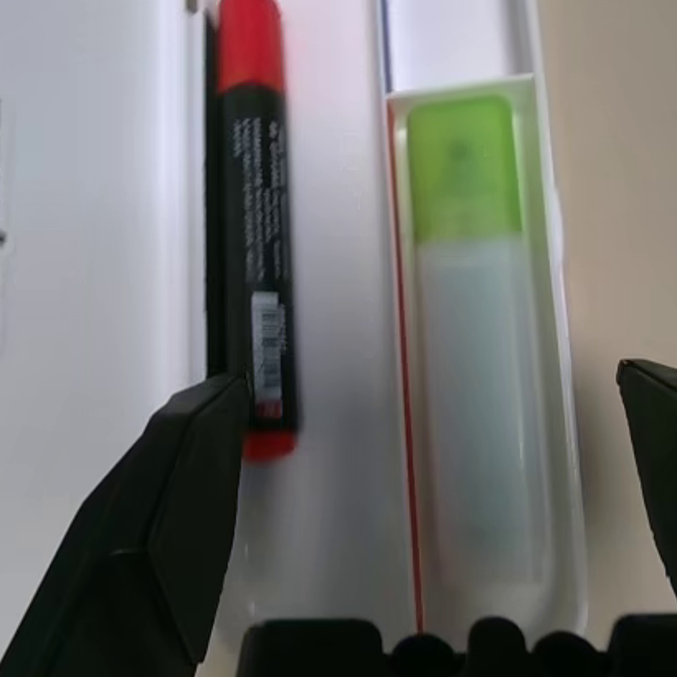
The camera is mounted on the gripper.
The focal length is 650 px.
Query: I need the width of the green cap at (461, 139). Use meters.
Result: 0.025 m.
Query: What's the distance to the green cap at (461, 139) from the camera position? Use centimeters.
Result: 15.5 cm.
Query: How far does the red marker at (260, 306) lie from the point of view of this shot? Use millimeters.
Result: 154 mm.
